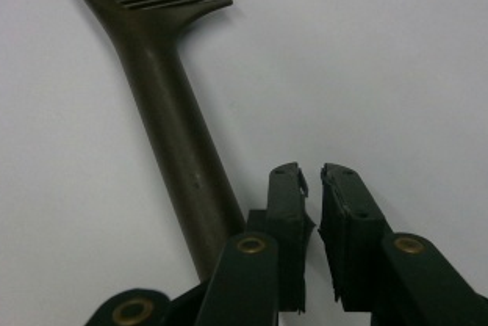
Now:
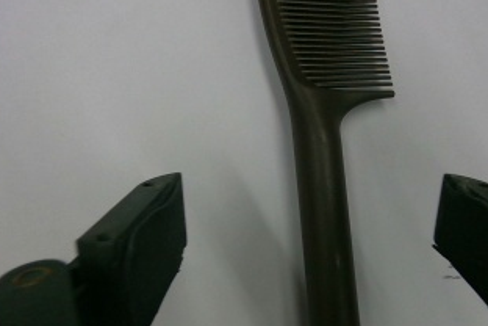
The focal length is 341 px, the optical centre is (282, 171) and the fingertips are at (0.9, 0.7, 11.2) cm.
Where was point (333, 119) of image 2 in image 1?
[165, 39]
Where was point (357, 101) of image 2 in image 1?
[191, 16]
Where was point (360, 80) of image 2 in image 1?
out of view
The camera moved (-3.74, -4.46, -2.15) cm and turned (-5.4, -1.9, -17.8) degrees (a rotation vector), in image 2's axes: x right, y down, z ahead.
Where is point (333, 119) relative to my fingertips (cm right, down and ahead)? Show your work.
In image 1: (165, 39)
Lens distortion: small
Corrected for the turn = (165, 39) rotated by (5.4, 1.9, 17.8) degrees = (225, -27)
Shift in y = -27 - 119 = -146 px
Pixels from centre = -27 - 171 = -198 px
Depth = (focal length · move down - pixels from centre · move ahead) / shift = (341 · (-4.46) - (-198) · (-2.15)) / (-146) = (-1520.86 - 425.7) / (-146) = -1946.56 / (-146) = 13.3 cm
Right of the camera = (x - centre x) · depth / focal length = (333 - 282) · 13.3 / 341 = 2.0 cm
Down from the camera = (y - centre y) · depth / focal length = (119 - 171) · 13.3 / 341 = -2.0 cm
From the fingertips = (right, down, depth) - fingertips = (2.0, -2.0, 13.3) - (0.9, 0.7, 11.2) = (1.1, -2.7, 2.1) cm
Between the fingers? no
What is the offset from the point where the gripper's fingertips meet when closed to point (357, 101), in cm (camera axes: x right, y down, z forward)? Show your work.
In image 1: (191, 16)
Lens distortion: small
Corrected for the turn = (191, 16) rotated by (5.4, 1.9, 17.8) degrees = (257, -43)
Shift in y = -43 - 101 = -144 px
Pixels from centre = -43 - 171 = -214 px
Depth = (focal length · move down - pixels from centre · move ahead) / shift = (341 · (-4.46) - (-214) · (-2.15)) / (-144) = (-1520.86 - 460.1) / (-144) = -1980.96 / (-144) = 13.8 cm
Right of the camera = (x - centre x) · depth / focal length = (357 - 282) · 13.8 / 341 = 3.0 cm
Down from the camera = (y - centre y) · depth / focal length = (101 - 171) · 13.8 / 341 = -2.8 cm
From the fingertips = (right, down, depth) - fingertips = (3.0, -2.8, 13.8) - (0.9, 0.7, 11.2) = (2.1, -3.5, 2.6) cm
Between the fingers? no
